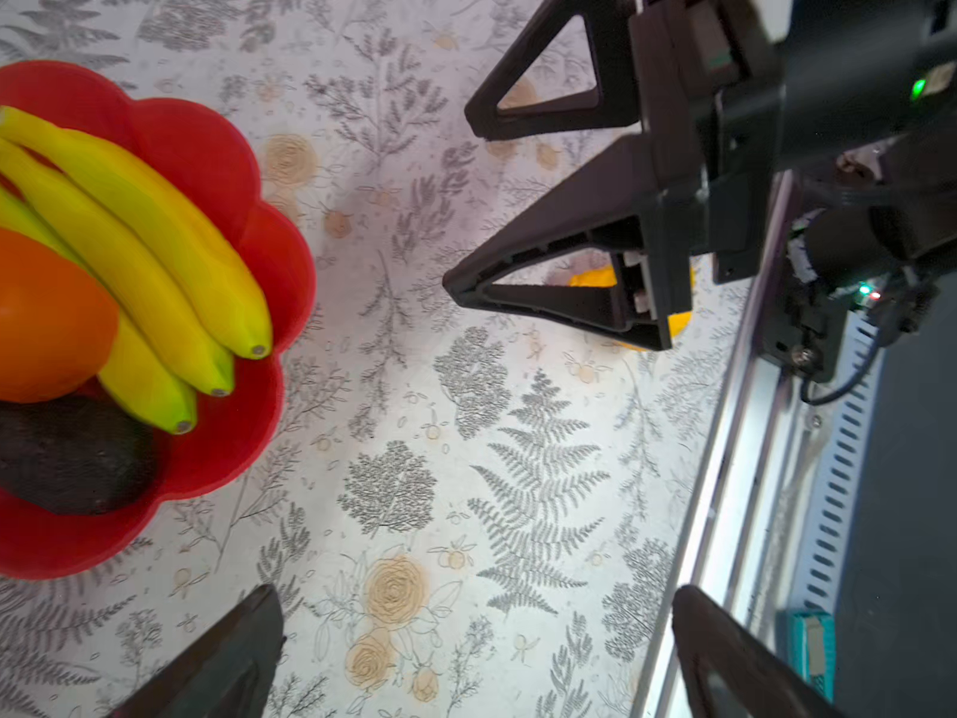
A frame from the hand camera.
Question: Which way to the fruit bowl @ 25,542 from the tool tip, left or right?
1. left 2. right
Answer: 1.

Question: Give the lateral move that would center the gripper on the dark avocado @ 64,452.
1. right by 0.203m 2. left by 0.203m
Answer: 2.

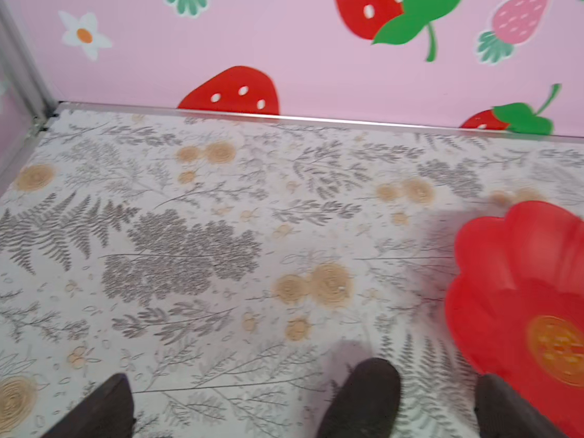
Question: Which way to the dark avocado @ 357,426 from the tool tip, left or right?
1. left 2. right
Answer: 2.

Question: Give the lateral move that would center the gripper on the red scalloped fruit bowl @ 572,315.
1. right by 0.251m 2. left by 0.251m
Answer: 1.

